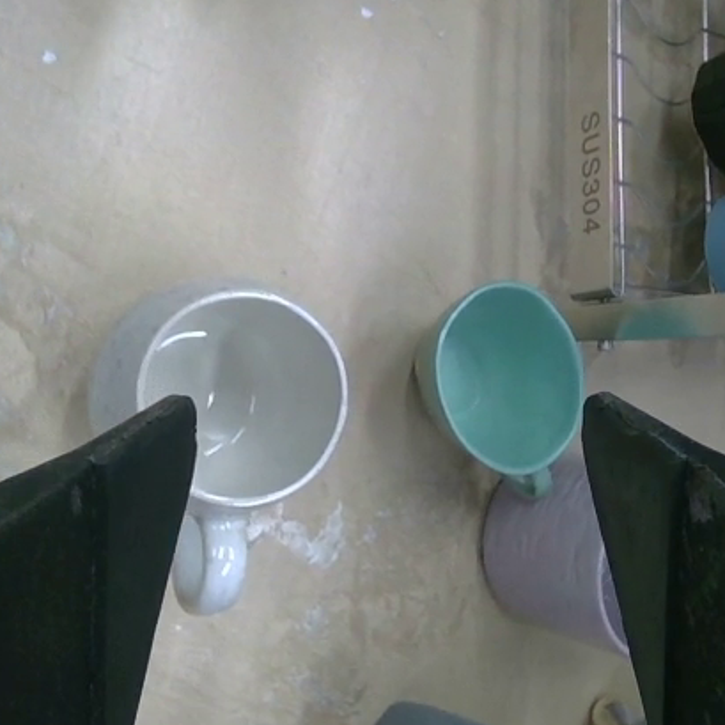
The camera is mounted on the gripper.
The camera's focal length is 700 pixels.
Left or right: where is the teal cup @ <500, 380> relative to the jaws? Right.
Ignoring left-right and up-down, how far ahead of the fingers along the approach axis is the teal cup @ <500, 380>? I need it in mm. 141 mm.
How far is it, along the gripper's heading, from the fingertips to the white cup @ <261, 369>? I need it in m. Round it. 0.11 m.
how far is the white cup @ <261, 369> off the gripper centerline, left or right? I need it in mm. Left: 59 mm.
